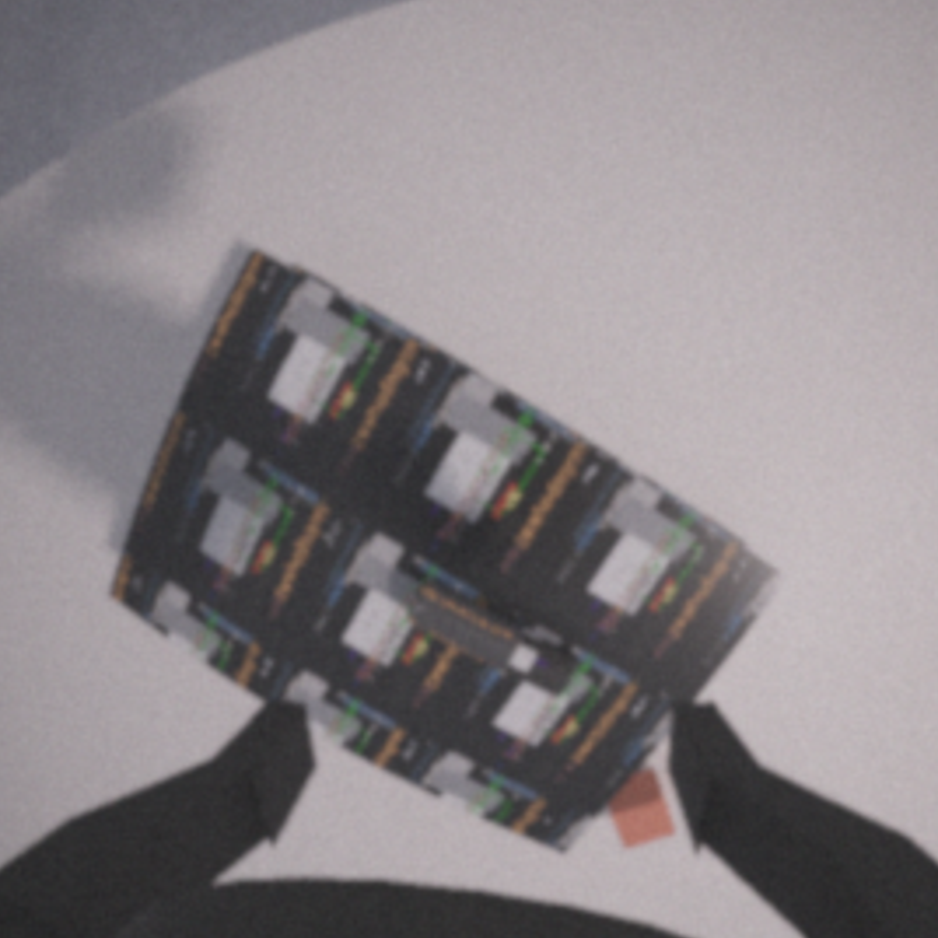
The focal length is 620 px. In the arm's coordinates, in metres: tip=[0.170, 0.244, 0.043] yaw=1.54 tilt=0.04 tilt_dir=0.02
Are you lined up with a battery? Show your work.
Battery: at (491, 638)
Spot straight below the gripper: (500, 618)
Offset right in the picture ≈ -0.002 m
Offset up in the picture ≈ -0.004 m
Picture right, in the arm's axes = (cos(yaw), sin(yaw)) = (cos(1.54), sin(1.54)) = (0.031, 1.000)
Picture up, in the arm's axes = (-sin(yaw), cos(yaw)) = (-1.000, 0.031)
Move = offset right × picture right + offset up × picture up = -0.002 × (0.031, 1.000) + (-0.004) × (-1.000, 0.031) = (0.004, -0.002) m
Goal = tip + move = (0.170, 0.244) + (0.004, -0.002) = (0.174, 0.242) m
Length of the move = √(0.004² + (-0.002)²) = 0.004 m
Lined up (within 0.02 m)? 0.004 < 0.02, so yes
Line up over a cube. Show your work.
Cube: at (642, 810)
Spot straight below the gripper: (500, 618)
Offset right in the picture ≈ 0.050 m
Offset up in the picture ≈ -0.091 m
Picture right, in the arm's axes = (cos(yaw), sin(yaw)) = (cos(1.54), sin(1.54)) = (0.031, 1.000)
Picture up, in the arm's axes = (-sin(yaw), cos(yaw)) = (-1.000, 0.031)
Move = offset right × picture right + offset up × picture up = 0.050 × (0.031, 1.000) + (-0.091) × (-1.000, 0.031) = (0.093, 0.047) m
Goal = tip + move = (0.170, 0.244) + (0.093, 0.047) = (0.263, 0.291) m
Length of the move = √(0.093² + 0.047²) = 0.104 m
Lined up to begin with (within 0.02 m)? 0.104 ≥ 0.02, so no
